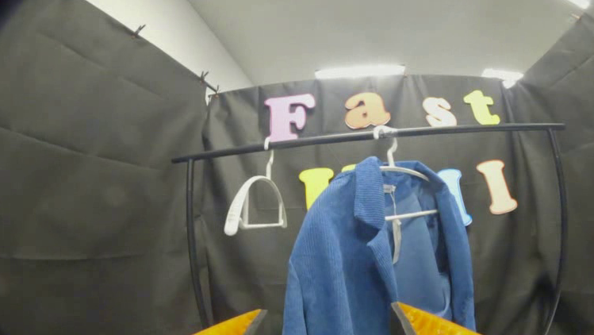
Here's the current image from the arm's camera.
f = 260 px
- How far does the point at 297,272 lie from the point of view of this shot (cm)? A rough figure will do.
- 31 centimetres
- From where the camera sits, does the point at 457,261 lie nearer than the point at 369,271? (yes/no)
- no
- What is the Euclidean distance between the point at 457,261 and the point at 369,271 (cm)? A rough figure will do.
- 24 centimetres
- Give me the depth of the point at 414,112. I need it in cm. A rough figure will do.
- 117 centimetres
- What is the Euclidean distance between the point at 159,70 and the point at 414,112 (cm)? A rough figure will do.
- 138 centimetres
